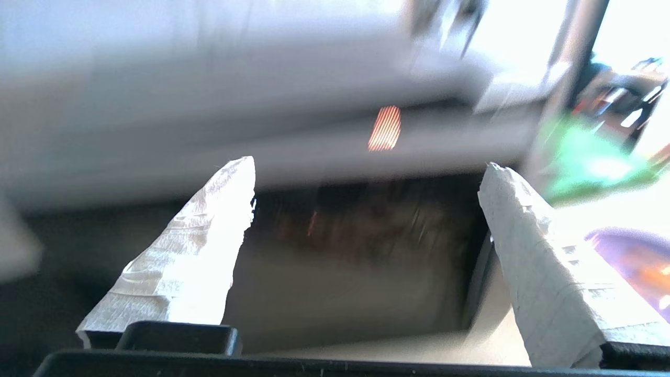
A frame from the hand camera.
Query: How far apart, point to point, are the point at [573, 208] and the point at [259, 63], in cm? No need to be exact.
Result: roughly 61 cm
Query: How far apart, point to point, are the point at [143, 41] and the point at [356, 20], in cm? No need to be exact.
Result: roughly 37 cm
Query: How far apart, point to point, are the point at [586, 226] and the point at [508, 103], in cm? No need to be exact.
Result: roughly 39 cm
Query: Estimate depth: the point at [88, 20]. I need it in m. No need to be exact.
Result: roughly 0.47 m
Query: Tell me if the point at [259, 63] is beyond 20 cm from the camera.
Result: yes
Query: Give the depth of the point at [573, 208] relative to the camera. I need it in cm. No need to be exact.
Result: roughly 62 cm
